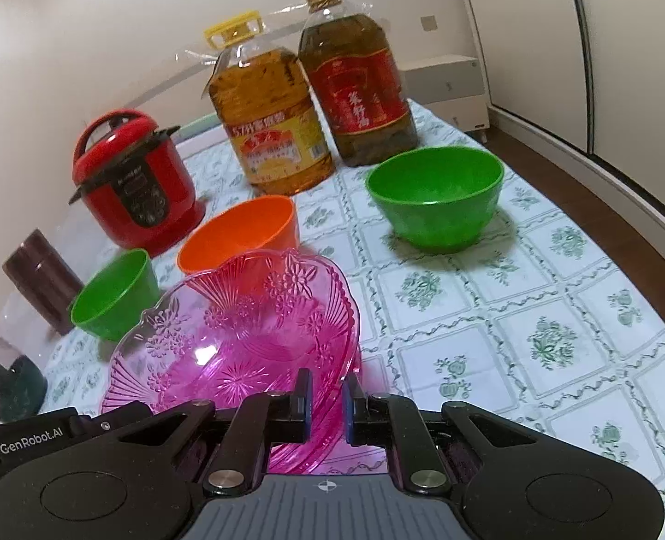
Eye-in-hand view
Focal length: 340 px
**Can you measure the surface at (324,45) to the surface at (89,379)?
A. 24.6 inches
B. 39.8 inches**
A

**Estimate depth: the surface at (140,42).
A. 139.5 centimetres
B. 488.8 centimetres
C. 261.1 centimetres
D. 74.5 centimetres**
A

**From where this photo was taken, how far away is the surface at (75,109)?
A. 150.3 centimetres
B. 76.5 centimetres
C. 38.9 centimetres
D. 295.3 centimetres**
A

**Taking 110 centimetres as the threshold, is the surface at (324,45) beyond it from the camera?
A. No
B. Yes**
A

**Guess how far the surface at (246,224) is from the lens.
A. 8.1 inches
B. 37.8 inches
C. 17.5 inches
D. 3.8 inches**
C

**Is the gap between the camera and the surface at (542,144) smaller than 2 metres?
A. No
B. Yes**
B

